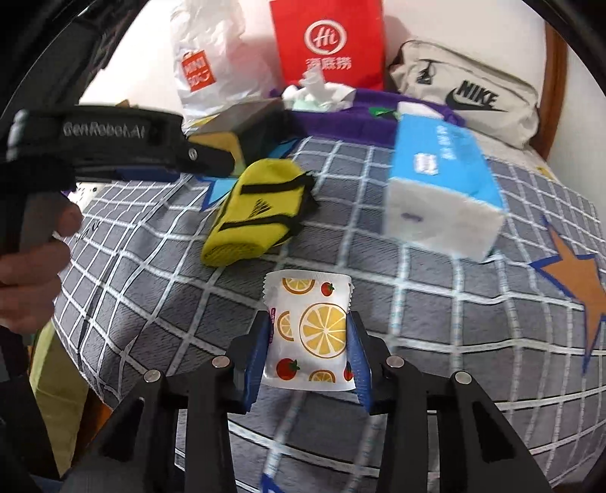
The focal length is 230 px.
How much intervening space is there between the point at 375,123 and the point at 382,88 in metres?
0.25

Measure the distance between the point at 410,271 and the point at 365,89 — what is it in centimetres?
41.6

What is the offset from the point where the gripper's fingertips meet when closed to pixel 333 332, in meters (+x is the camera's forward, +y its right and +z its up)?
(-0.016, 0.012, -0.001)

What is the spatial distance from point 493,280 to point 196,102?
643 millimetres

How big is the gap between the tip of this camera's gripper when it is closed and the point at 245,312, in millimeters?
45

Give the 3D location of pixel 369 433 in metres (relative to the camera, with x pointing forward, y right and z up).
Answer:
(0.093, 0.032, -0.091)

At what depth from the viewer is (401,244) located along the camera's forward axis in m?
0.17

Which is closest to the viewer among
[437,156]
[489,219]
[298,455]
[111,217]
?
[298,455]

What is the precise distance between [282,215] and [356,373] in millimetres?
112

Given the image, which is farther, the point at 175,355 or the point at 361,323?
the point at 175,355

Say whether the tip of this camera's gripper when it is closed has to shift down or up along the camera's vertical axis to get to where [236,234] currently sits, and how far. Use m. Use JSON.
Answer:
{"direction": "up", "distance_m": 0.053}

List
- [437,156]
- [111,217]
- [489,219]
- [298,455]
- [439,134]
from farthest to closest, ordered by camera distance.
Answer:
[111,217], [439,134], [437,156], [489,219], [298,455]

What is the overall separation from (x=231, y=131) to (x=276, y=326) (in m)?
0.20

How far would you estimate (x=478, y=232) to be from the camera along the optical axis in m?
0.13

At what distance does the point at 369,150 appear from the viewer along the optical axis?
0.859 feet

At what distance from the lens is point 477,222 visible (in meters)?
0.12

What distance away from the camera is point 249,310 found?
146mm

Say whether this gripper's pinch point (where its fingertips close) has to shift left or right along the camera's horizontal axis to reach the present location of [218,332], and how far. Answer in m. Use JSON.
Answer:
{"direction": "left", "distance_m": 0.059}

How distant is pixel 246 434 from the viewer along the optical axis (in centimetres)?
9.7

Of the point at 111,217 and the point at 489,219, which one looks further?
the point at 111,217

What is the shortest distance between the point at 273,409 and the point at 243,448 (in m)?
0.03

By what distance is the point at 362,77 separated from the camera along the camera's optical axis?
0.37m

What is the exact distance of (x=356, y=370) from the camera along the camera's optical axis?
0.286 ft

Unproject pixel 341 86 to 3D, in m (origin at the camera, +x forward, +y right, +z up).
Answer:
(0.327, 0.059, 0.301)

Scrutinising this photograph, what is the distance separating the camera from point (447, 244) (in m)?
0.15

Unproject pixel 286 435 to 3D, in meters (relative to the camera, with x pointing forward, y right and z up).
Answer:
(0.096, -0.011, -0.093)

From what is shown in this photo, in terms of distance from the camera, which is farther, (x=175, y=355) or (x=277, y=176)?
(x=277, y=176)
